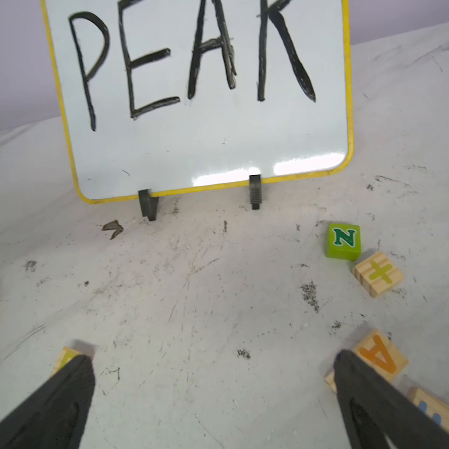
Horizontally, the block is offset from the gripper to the right.
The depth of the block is 20.5 centimeters.
